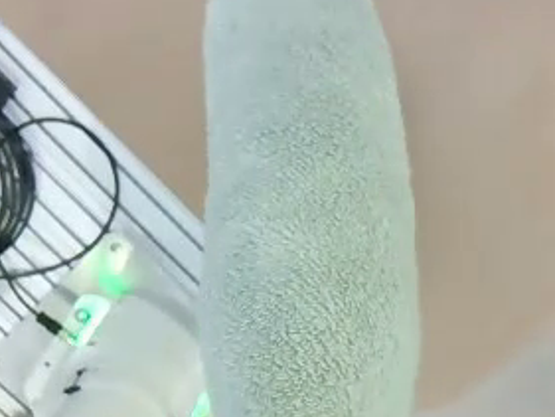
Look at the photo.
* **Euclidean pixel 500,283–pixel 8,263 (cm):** 49.6
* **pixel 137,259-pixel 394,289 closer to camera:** pixel 394,289
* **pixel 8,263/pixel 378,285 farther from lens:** pixel 8,263
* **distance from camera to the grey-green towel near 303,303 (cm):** 14.5
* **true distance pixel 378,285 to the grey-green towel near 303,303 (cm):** 2.0
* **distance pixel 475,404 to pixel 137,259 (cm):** 114.0
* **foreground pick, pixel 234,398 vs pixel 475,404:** pixel 234,398
